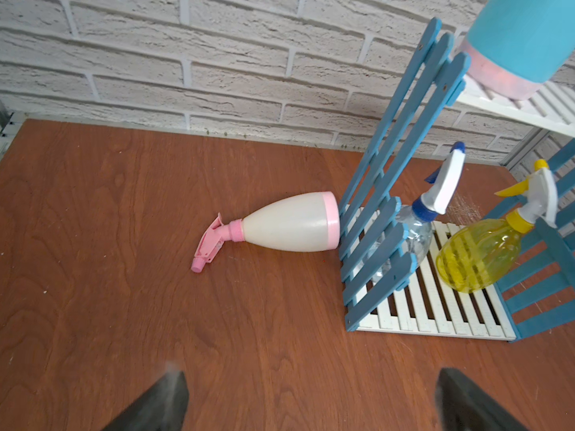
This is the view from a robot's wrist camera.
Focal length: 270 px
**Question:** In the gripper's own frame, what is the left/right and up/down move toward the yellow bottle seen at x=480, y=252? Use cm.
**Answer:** right: 25.2, down: 12.6

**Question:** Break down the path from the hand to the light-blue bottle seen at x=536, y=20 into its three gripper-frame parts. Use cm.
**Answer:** right: 17.2, up: 12.9, forward: 19.1

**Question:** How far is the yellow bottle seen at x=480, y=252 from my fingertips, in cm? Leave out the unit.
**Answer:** 39.9

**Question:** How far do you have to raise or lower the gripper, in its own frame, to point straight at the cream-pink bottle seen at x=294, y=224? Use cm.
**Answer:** down: 7.7

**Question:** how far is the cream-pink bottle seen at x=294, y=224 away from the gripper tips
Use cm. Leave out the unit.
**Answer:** 28.5

